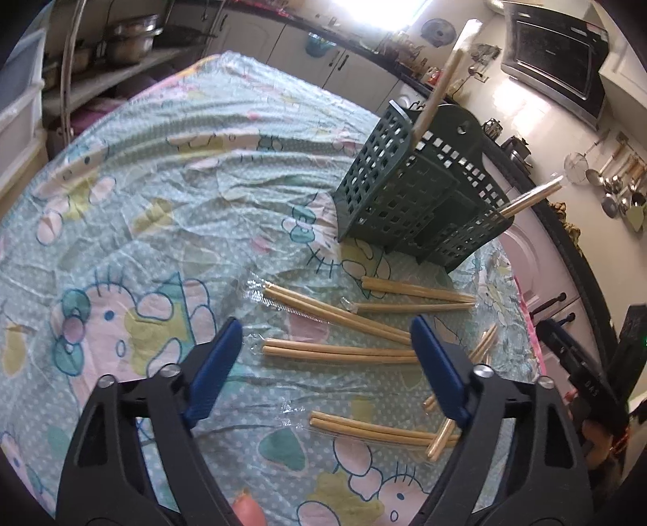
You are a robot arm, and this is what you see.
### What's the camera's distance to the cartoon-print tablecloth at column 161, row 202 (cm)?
16.2

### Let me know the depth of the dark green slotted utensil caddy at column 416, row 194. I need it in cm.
19.7

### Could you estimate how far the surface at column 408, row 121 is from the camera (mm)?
160

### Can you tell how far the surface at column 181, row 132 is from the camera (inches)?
8.3

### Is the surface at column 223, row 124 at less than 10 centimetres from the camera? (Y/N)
N

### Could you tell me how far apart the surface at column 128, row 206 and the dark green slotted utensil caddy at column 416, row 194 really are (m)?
0.234

